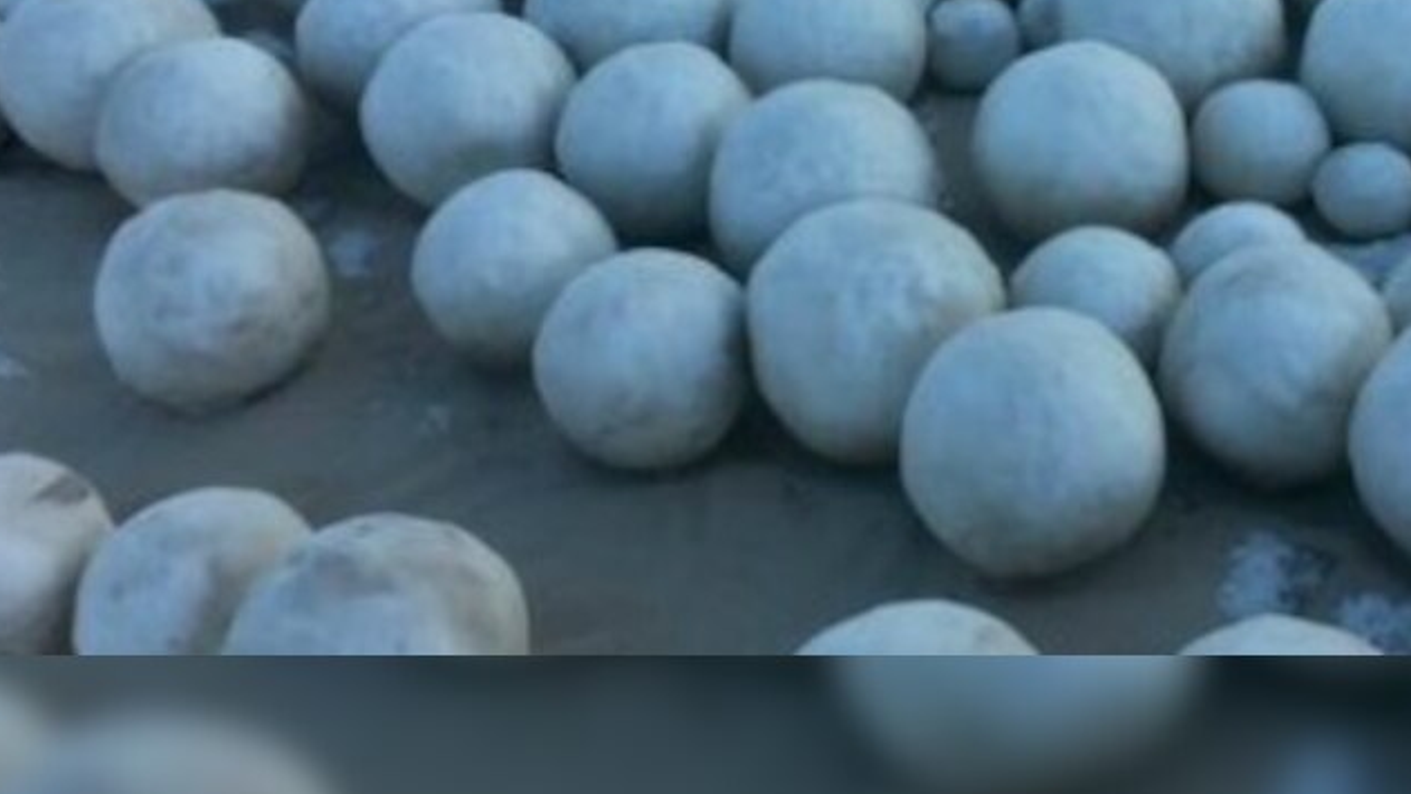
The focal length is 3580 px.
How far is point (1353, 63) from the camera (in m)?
4.477
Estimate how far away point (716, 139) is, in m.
4.449
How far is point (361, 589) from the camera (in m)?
3.540
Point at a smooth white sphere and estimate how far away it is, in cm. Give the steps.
Pixel: (385, 596)
Edges: (240, 605), (519, 589)
Apparent span = sqrt((519 - 240)^2 + (605 - 589)^2) = 279 px
Real span ≈ 27.8 cm
Distance from the camera = focal length * real span / apparent span = 3580 * 27.8 / 279 = 356.7 cm
